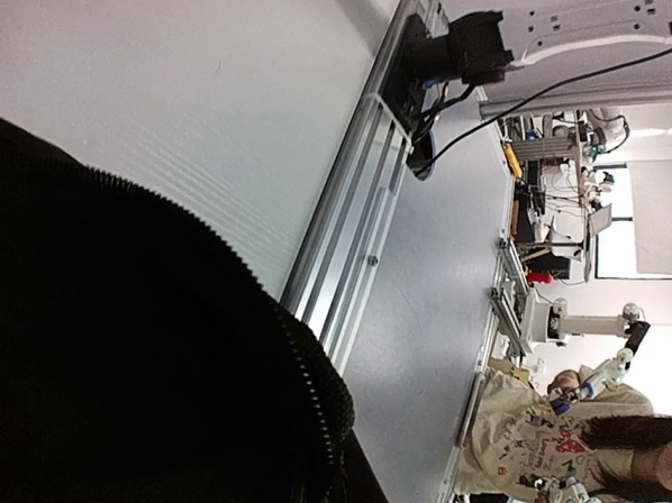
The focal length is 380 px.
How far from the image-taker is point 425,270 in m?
0.510

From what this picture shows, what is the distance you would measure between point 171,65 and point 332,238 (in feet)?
0.674

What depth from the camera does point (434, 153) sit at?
0.522 meters

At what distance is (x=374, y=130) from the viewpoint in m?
0.407

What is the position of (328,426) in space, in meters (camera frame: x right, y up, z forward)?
(-0.001, -0.038, 0.078)

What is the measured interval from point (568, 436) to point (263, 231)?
913 mm

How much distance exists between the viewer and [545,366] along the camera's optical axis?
3.592 metres

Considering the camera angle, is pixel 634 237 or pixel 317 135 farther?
pixel 634 237

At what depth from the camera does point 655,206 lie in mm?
3755

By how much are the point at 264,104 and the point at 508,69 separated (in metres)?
0.276

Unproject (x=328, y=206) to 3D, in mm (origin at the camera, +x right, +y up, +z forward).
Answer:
(-7, 43, 357)

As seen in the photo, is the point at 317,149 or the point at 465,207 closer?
the point at 317,149

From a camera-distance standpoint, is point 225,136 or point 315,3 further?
point 315,3

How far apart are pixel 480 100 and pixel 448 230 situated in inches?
13.16

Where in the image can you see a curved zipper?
(323, 381)

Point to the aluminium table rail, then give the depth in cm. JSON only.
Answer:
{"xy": [350, 223], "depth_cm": 37.4}

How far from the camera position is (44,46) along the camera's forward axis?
159mm

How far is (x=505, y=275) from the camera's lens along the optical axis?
84.5cm

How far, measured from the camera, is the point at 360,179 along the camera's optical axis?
1.265 ft
